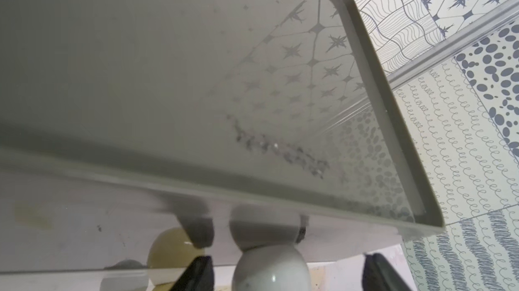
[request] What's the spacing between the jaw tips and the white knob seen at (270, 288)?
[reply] 0.8 centimeters
